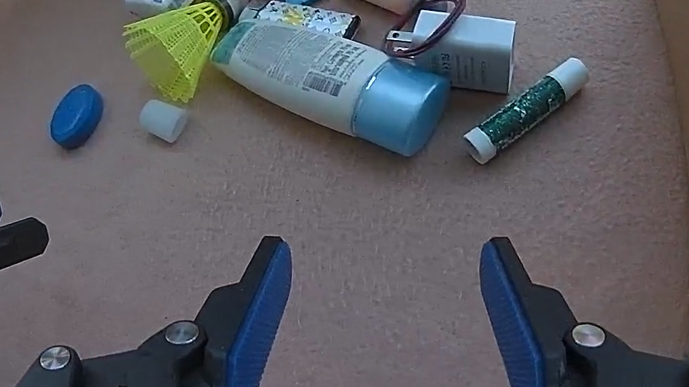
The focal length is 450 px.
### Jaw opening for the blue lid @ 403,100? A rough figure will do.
About 36 mm across.

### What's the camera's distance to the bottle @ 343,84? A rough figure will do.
I'd estimate 206 mm.

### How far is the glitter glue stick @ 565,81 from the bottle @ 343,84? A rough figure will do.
It's about 104 mm.

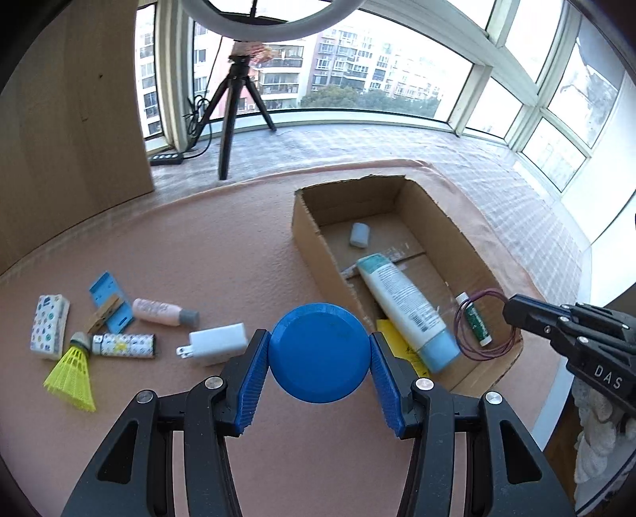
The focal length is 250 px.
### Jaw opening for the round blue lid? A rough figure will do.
About 48 mm across.

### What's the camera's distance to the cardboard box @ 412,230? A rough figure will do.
I'd estimate 319 mm.

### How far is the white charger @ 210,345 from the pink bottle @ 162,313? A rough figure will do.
It's about 67 mm.

